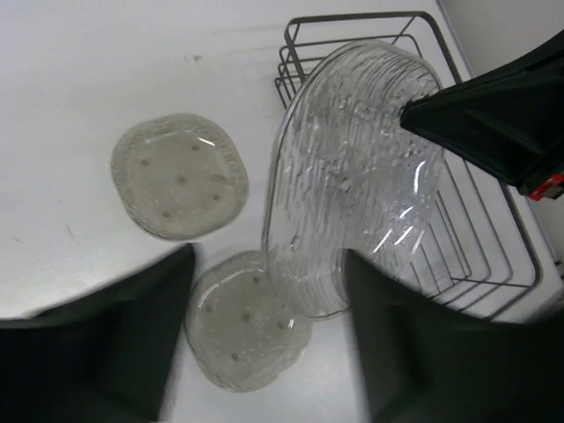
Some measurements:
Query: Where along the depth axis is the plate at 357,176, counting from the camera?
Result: Around 0.200 m
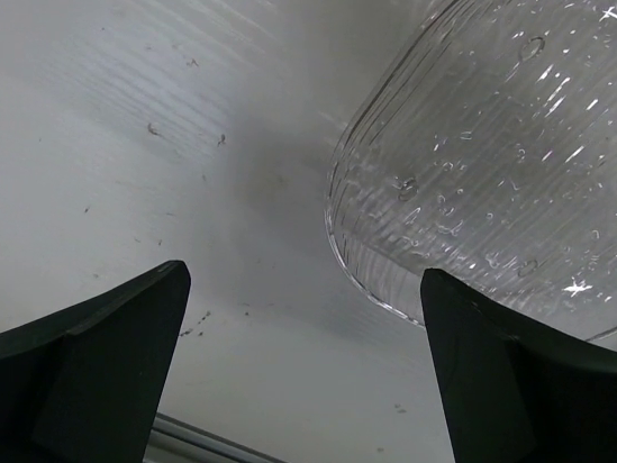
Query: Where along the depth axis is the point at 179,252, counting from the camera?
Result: Around 0.194 m
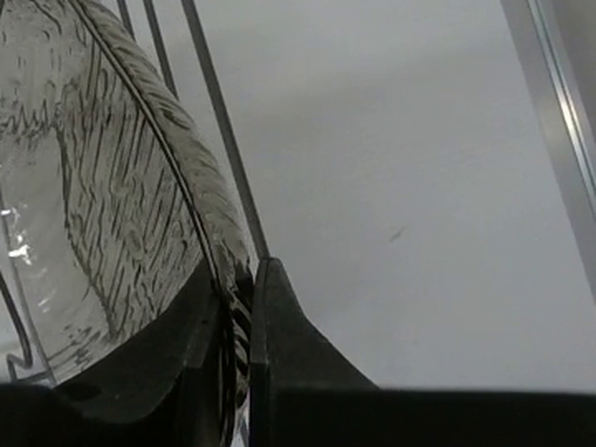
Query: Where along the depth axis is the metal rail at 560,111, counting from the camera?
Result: Around 0.418 m
